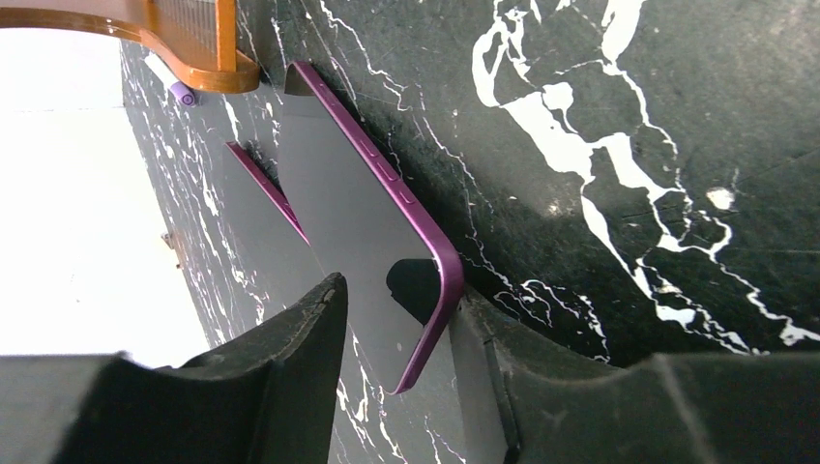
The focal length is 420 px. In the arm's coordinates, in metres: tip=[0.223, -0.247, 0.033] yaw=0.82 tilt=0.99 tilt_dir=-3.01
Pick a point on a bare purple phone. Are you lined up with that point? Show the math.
Bare purple phone: at (358, 204)
Going straight down, the gripper lands at: (397, 285)
Gap right in the image ≈ -0.029 m
Gap up in the image ≈ 0.024 m
Image right, in the arm's axes = (cos(yaw), sin(yaw)) = (cos(0.82), sin(0.82)) = (0.682, 0.731)
Image up, in the arm's axes = (-sin(yaw), cos(yaw)) = (-0.731, 0.682)
Move = gap right × image right + gap up × image up = -0.029 × (0.682, 0.731) + 0.024 × (-0.731, 0.682) = (-0.037, -0.005) m
Goal = tip + move = (0.223, -0.247) + (-0.037, -0.005) = (0.186, -0.252) m
Distance to move = √((-0.037)² + (-0.005)²) = 0.037 m
Lined up (within 0.02 m)? 0.037 ≥ 0.02, so no
